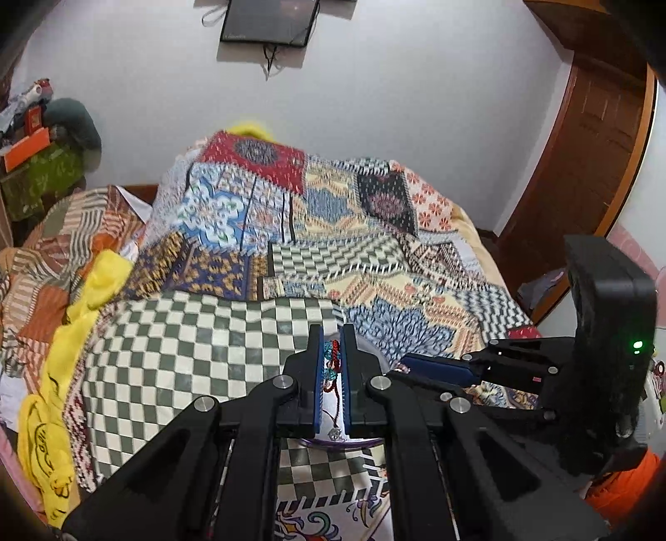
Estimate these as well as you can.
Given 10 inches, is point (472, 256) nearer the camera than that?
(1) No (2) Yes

1

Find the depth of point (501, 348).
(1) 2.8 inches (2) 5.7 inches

2

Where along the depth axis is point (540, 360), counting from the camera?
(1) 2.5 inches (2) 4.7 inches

2

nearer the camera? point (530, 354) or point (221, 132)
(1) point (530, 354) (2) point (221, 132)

1

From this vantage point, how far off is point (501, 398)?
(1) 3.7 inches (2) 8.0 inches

2

